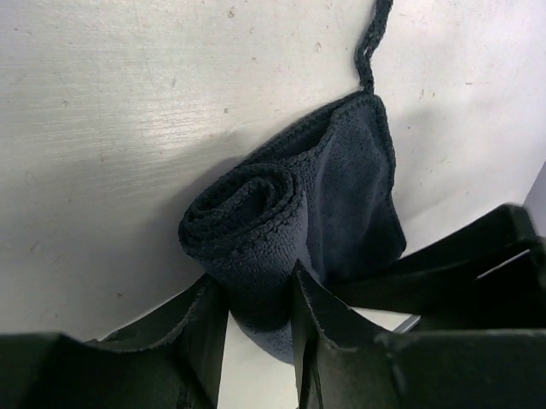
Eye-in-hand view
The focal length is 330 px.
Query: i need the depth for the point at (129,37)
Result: Looks like 9.0 centimeters.
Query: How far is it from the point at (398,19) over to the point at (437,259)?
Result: Roughly 11.9 centimeters.
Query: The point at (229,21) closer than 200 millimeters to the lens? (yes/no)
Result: Yes.
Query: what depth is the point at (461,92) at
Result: Around 23.1 centimeters.
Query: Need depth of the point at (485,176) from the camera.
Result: 35.5 centimeters from the camera.
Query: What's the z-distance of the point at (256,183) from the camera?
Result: 12.3 centimeters.
